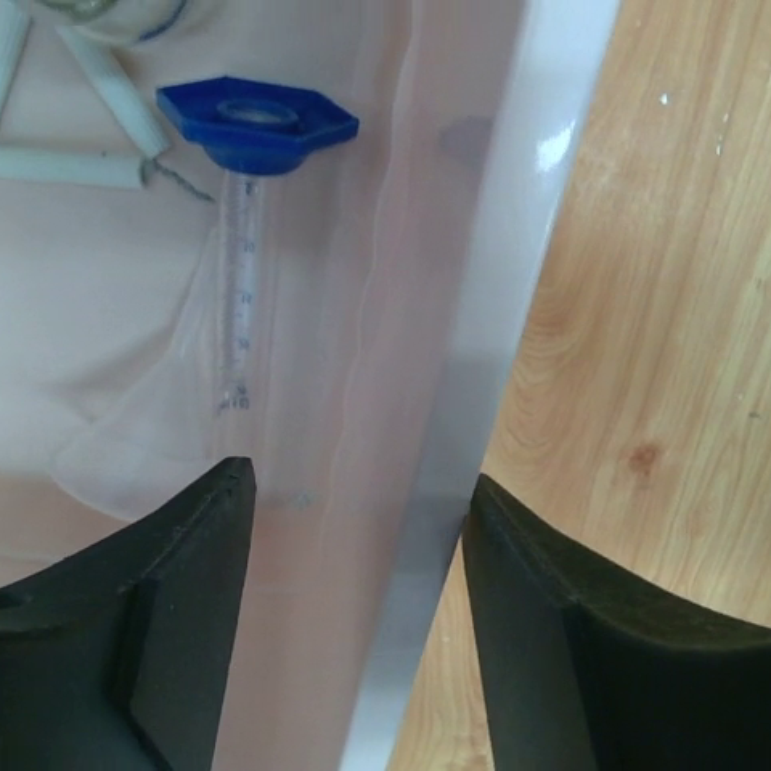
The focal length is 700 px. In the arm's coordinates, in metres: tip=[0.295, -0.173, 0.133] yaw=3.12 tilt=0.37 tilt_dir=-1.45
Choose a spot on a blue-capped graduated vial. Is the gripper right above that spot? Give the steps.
Blue-capped graduated vial: at (244, 241)
Where the gripper would land: (376, 296)
Offset right in the image ≈ -0.047 m
Offset up in the image ≈ 0.016 m
Image right, in the arm's axes = (cos(yaw), sin(yaw)) = (cos(3.12), sin(3.12)) = (-1.000, 0.022)
Image up, in the arm's axes = (-sin(yaw), cos(yaw)) = (-0.022, -1.000)
Move = offset right × image right + offset up × image up = -0.047 × (-1.000, 0.022) + 0.016 × (-0.022, -1.000) = (0.047, -0.017) m
New position = tip + move = (0.295, -0.173) + (0.047, -0.017) = (0.342, -0.190) m
Length of the move = √(0.047² + (-0.017)²) = 0.050 m
Lined up (within 0.02 m)? 0.050 ≥ 0.02, so no
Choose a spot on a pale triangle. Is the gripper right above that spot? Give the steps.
Pale triangle: at (58, 166)
Where the gripper would land: (376, 296)
Offset right in the image ≈ -0.107 m
Offset up in the image ≈ 0.042 m
Image right, in the arm's axes = (cos(yaw), sin(yaw)) = (cos(3.12), sin(3.12)) = (-1.000, 0.022)
Image up, in the arm's axes = (-sin(yaw), cos(yaw)) = (-0.022, -1.000)
Move = offset right × image right + offset up × image up = -0.107 × (-1.000, 0.022) + 0.042 × (-0.022, -1.000) = (0.106, -0.044) m
New position = tip + move = (0.295, -0.173) + (0.106, -0.044) = (0.401, -0.217) m
Length of the move = √(0.106² + (-0.044)²) = 0.115 m
Lined up (within 0.02 m)? 0.115 ≥ 0.02, so no
